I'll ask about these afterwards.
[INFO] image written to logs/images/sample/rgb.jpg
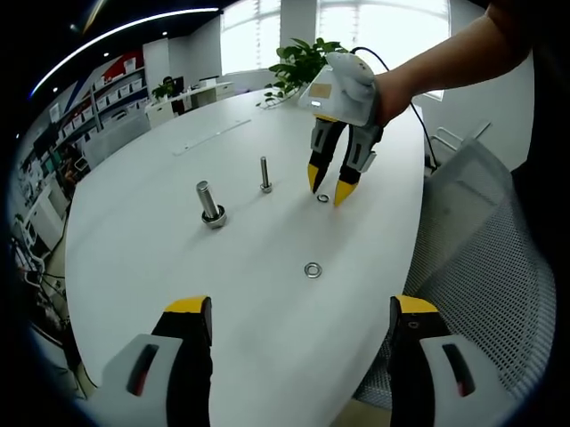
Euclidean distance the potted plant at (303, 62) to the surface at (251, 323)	98.3 cm
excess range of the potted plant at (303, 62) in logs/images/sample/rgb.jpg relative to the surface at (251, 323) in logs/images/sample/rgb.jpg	50.4 cm
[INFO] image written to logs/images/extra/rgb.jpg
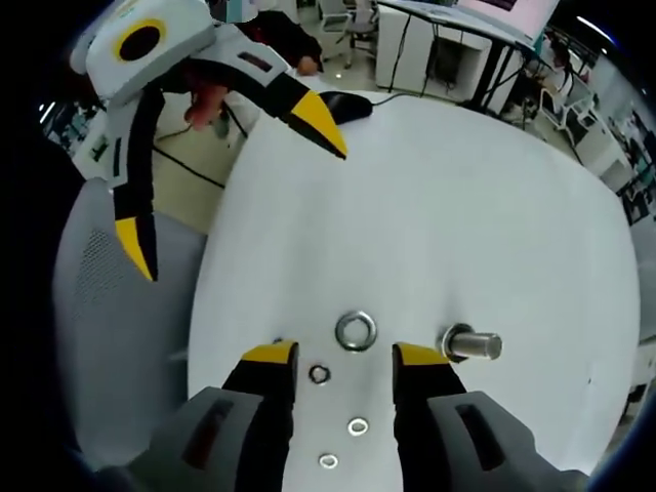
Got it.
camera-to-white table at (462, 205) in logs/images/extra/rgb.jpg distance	21.3 cm
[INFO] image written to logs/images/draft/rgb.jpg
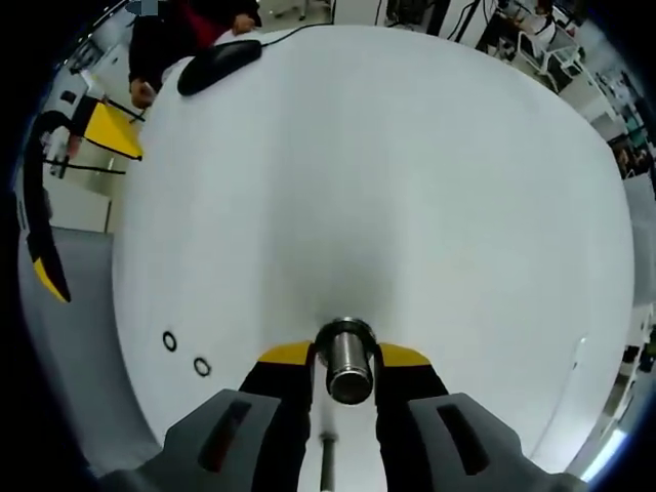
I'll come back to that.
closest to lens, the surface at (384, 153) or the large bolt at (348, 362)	The large bolt at (348, 362)
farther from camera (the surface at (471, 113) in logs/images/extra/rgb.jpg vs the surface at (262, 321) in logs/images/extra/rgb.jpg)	The surface at (471, 113) in logs/images/extra/rgb.jpg
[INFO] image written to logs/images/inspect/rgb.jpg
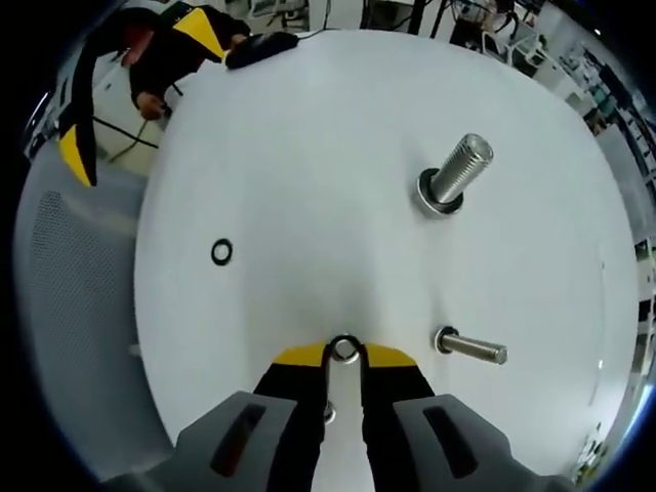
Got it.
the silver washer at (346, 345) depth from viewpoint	12.3 cm
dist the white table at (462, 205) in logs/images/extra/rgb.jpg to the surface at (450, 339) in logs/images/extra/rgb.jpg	14.6 cm
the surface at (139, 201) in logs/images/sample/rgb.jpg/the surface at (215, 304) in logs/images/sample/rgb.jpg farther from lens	The surface at (139, 201) in logs/images/sample/rgb.jpg
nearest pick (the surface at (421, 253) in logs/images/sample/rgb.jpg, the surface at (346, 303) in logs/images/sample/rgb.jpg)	The surface at (346, 303) in logs/images/sample/rgb.jpg
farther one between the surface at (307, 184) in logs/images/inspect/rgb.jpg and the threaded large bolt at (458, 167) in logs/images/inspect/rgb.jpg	The surface at (307, 184) in logs/images/inspect/rgb.jpg
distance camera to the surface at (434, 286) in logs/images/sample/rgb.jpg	16.9 cm
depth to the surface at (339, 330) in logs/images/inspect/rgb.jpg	12.6 cm
